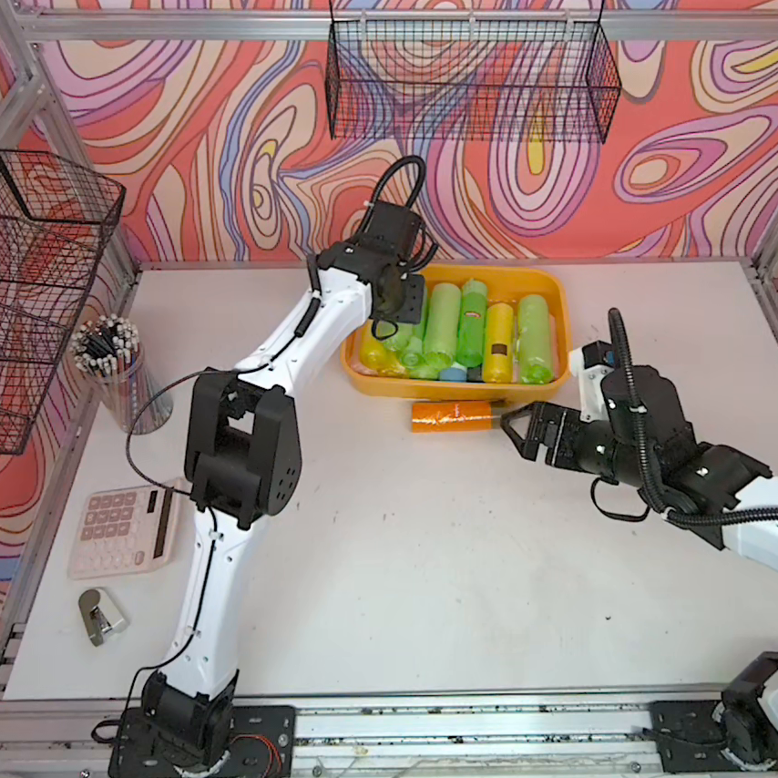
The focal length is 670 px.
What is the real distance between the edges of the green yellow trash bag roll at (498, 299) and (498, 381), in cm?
14.0
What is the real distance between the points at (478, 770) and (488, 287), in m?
0.667
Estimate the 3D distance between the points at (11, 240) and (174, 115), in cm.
34.9
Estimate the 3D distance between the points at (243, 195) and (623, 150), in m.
0.643
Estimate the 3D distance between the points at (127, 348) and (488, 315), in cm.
52.4
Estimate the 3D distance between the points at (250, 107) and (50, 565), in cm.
70.5
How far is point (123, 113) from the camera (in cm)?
101.9
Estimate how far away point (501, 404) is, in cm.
99.3
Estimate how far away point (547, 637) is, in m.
0.821
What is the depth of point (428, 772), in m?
0.736
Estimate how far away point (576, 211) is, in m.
1.185
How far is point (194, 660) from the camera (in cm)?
63.4
